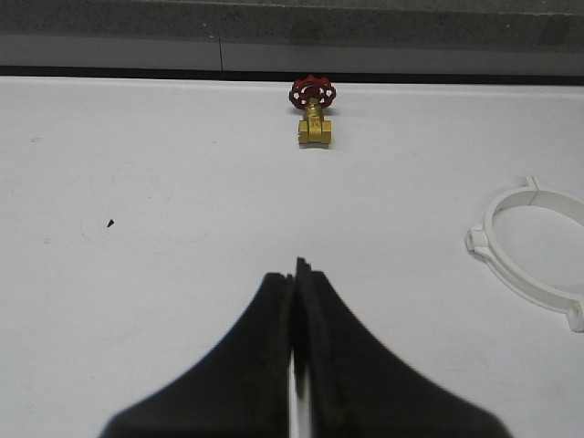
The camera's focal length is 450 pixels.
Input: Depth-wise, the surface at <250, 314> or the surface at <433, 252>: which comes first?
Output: the surface at <250, 314>
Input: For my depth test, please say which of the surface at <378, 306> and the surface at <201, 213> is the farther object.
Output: the surface at <201, 213>
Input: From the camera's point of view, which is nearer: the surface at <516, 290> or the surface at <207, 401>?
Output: the surface at <207, 401>
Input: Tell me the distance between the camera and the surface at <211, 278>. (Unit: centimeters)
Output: 36.6 centimeters
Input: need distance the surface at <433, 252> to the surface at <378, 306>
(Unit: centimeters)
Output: 7.7 centimeters
